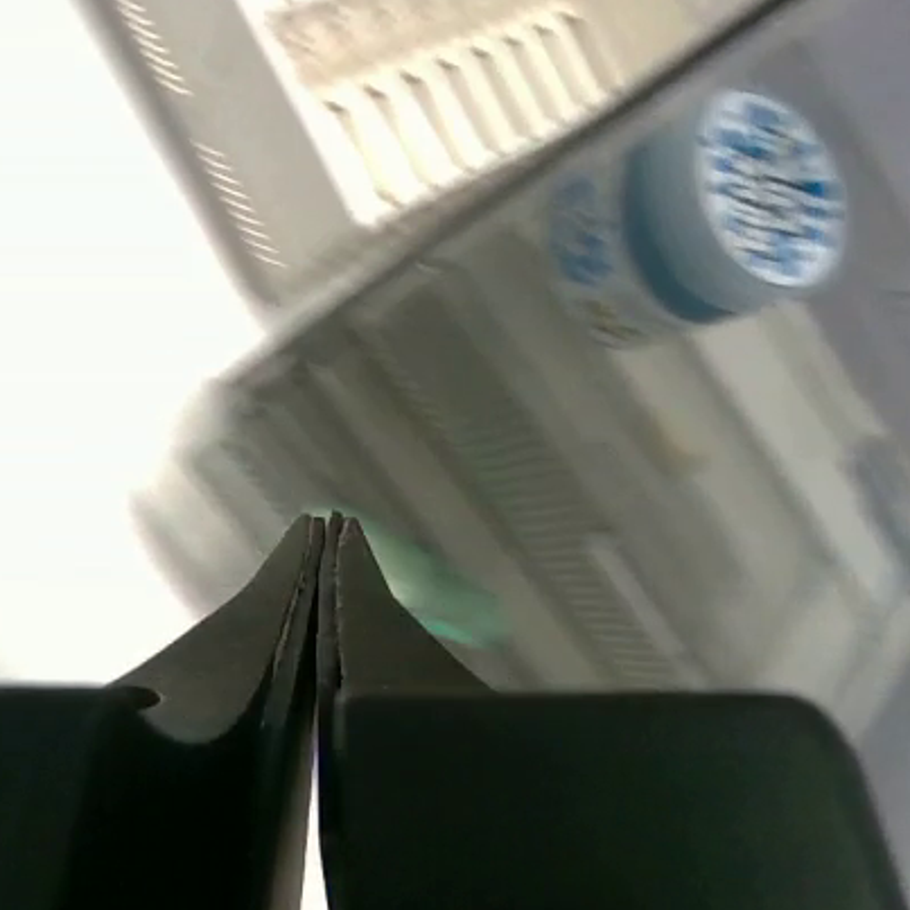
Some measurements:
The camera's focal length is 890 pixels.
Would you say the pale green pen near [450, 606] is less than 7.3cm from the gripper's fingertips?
No
